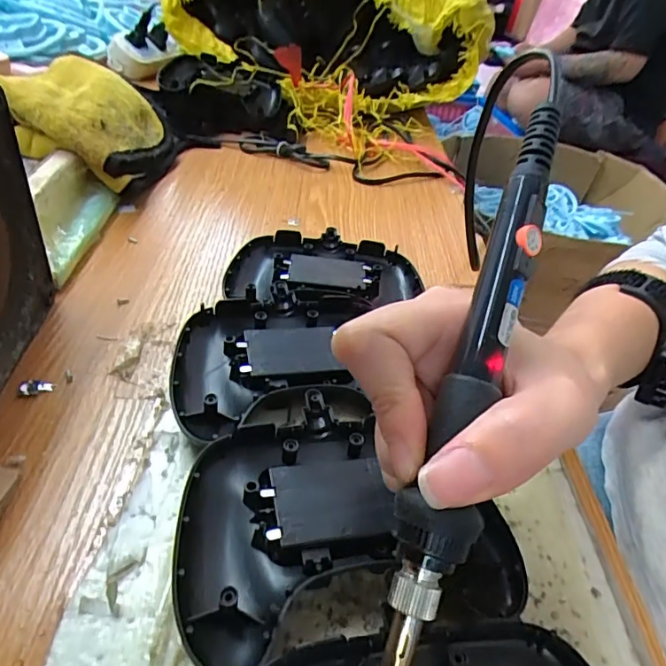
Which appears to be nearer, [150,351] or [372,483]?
[372,483]

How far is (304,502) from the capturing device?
202 millimetres

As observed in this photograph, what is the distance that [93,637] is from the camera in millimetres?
170

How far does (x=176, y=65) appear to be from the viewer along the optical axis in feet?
1.785

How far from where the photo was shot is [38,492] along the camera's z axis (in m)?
0.210

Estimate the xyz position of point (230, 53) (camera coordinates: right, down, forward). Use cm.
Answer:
(-11.7, -31.9, 58.9)

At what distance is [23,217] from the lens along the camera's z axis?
27.0cm

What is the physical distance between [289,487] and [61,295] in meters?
0.196

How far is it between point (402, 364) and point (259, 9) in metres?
0.597

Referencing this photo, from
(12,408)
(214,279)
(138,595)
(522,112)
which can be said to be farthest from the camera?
(522,112)

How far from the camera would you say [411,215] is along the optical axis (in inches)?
18.29

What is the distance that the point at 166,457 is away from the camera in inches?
8.95

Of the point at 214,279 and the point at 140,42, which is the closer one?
the point at 214,279

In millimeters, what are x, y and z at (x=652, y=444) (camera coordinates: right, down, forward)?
(194, 68, 314)

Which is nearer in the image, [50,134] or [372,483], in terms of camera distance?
[372,483]

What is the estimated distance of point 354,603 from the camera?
189mm

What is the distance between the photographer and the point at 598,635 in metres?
0.189

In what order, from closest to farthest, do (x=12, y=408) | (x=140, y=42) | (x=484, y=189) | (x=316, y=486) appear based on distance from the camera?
(x=316, y=486) → (x=12, y=408) → (x=140, y=42) → (x=484, y=189)

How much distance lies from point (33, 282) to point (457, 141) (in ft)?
4.832

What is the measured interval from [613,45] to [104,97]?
1874 mm

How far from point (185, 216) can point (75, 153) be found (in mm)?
86

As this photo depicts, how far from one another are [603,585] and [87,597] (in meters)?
0.194

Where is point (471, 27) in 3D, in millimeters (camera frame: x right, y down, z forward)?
(159, -349, 591)
